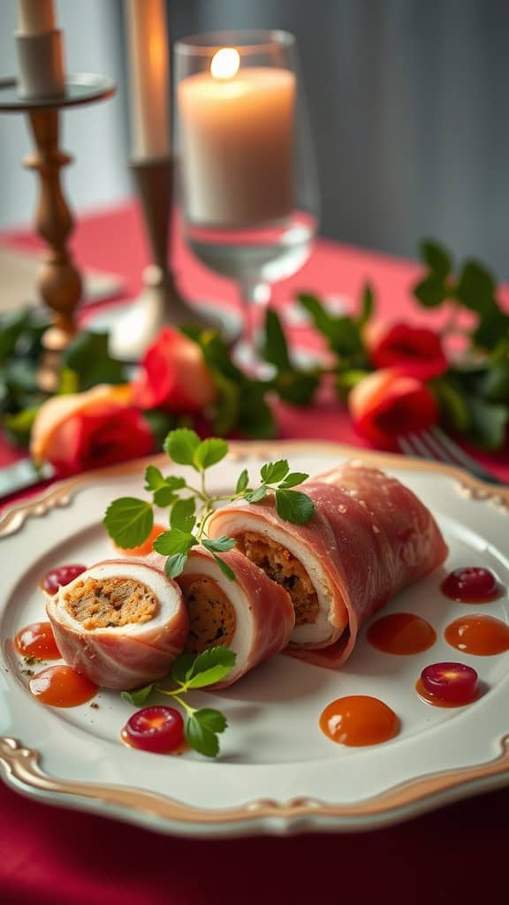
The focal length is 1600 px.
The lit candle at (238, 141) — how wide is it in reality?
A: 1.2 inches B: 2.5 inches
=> B
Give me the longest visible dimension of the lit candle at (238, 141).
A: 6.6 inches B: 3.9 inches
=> B
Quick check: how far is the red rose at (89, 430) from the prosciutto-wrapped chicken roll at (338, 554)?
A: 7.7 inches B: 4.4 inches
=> A
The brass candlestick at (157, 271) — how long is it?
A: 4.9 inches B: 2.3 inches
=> A
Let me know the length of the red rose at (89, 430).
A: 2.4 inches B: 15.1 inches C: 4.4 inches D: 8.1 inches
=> A
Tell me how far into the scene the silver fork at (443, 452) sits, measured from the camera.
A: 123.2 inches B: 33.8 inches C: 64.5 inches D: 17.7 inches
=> B
